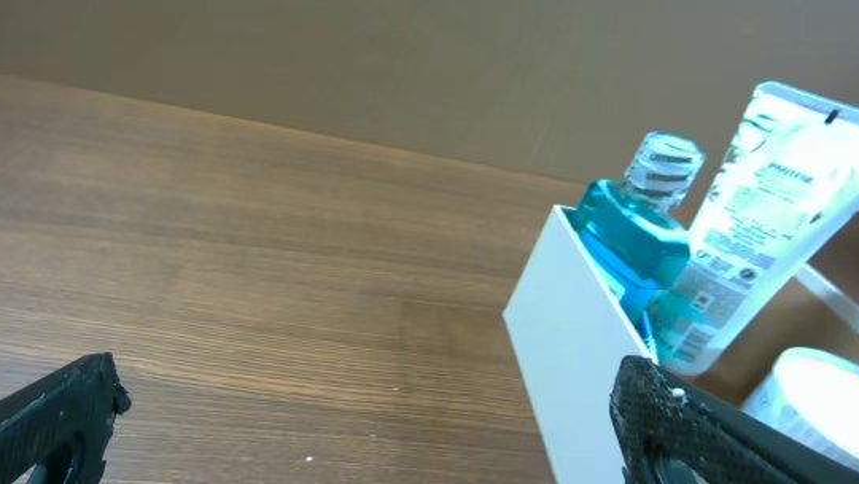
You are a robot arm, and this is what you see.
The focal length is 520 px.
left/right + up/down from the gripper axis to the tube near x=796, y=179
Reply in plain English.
Aligning the claw with the tube near x=796, y=179 in the gripper's own frame takes 24 cm to the right and 4 cm down.
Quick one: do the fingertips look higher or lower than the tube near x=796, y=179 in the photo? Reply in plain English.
In the photo, the fingertips appear lower than the tube near x=796, y=179.
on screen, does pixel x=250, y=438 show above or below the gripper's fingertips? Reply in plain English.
In the picture, pixel x=250, y=438 is below the gripper's fingertips.
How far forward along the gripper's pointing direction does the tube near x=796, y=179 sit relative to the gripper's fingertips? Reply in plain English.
In the gripper's forward direction, the gap from the tips to the tube near x=796, y=179 measures 19 cm.
